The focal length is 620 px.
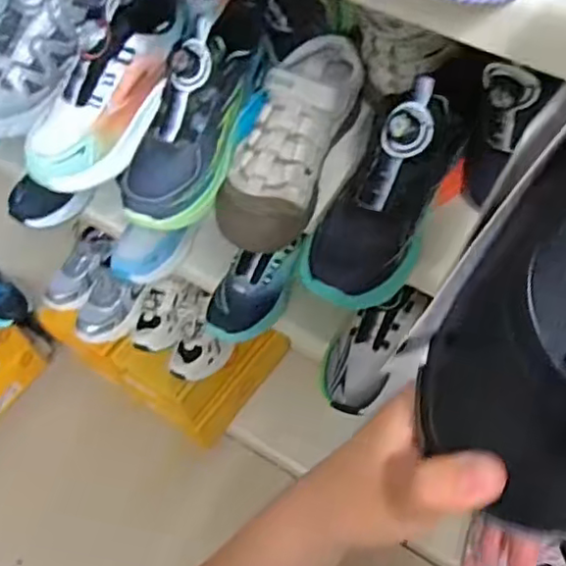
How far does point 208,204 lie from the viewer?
25.10 inches

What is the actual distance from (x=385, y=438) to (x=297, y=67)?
462 mm

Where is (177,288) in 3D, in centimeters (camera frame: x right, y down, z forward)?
(-20.4, 2.5, 126.5)

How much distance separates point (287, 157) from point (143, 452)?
4.872 ft

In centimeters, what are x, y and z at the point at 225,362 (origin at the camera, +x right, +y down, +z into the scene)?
(-11.2, 17.7, 128.1)

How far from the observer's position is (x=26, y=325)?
150.8 cm

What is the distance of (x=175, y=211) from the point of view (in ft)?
2.024

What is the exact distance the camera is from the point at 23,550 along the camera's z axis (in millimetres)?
1666

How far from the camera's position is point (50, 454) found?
1721 mm

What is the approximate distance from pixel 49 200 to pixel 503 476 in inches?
36.23

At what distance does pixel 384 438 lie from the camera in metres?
0.235

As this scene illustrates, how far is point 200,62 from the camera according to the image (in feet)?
1.974

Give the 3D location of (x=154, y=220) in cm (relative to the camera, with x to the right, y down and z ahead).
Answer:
(-11.7, -5.3, 60.6)

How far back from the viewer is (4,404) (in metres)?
1.496

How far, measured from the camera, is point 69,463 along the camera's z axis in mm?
1745
